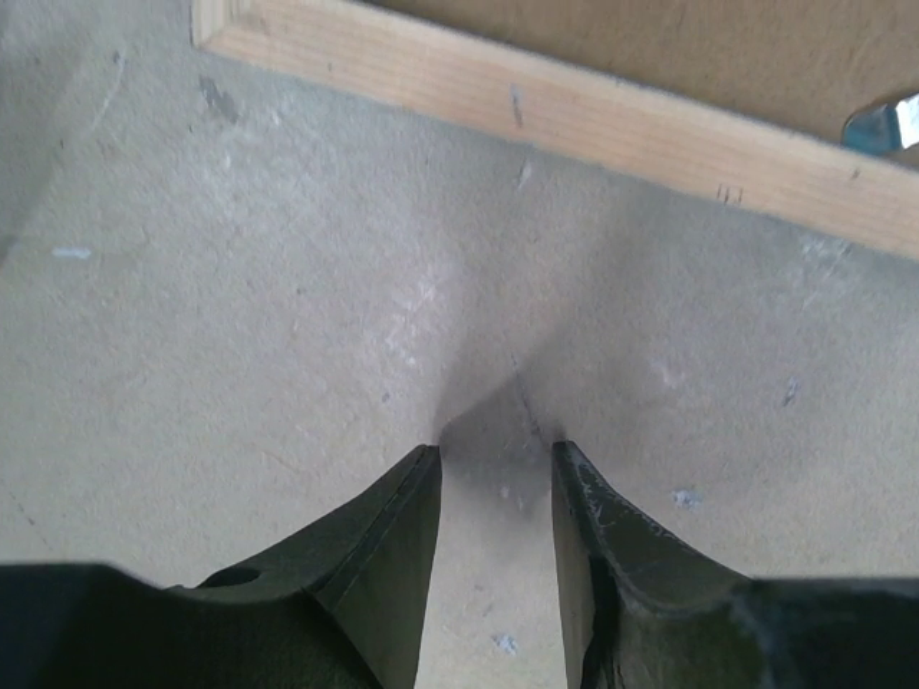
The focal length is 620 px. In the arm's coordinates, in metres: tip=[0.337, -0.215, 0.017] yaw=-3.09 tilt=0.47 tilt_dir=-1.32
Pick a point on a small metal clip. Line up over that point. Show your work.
Small metal clip: at (889, 128)
Where the gripper would land: (499, 446)
Error right in the image ~ 0.073 m
Error up in the image ~ 0.074 m
Image right, in the arm's axes = (cos(yaw), sin(yaw)) = (cos(-3.09), sin(-3.09)) = (-0.999, -0.052)
Image up, in the arm's axes = (-sin(yaw), cos(yaw)) = (0.052, -0.999)
Move = error right * image right + error up * image up = 0.073 * (-0.999, -0.052) + 0.074 * (0.052, -0.999) = (-0.069, -0.078) m
Goal = tip + move = (0.337, -0.215) + (-0.069, -0.078) = (0.268, -0.293) m
Length of the move = sqrt((-0.069)**2 + (-0.078)**2) = 0.104 m
Lined up before the move (within 0.02 m)? 0.104 >= 0.02, so no
